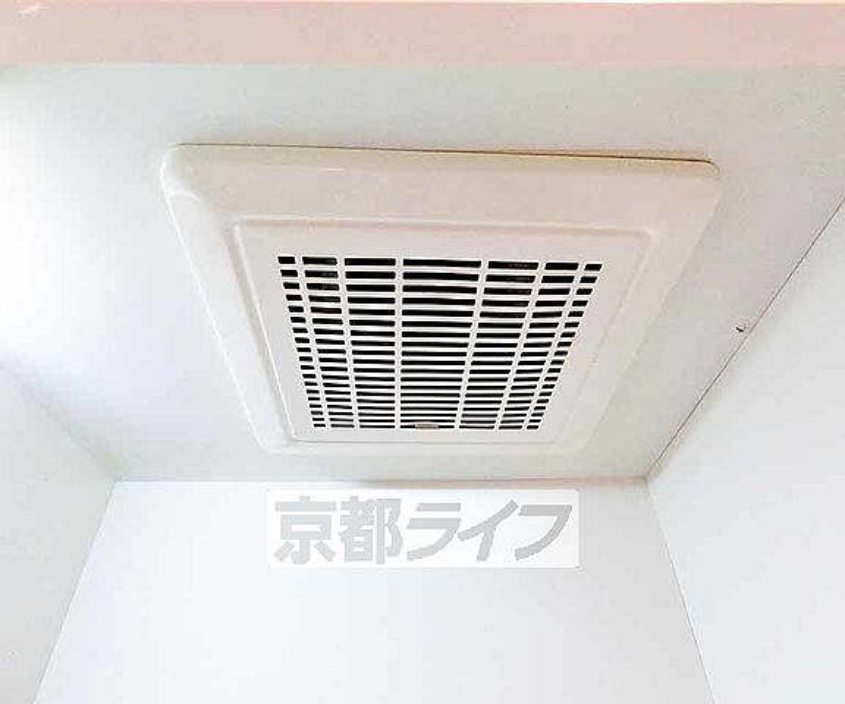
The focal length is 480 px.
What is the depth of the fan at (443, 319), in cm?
43.7
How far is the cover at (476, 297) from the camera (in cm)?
43.7
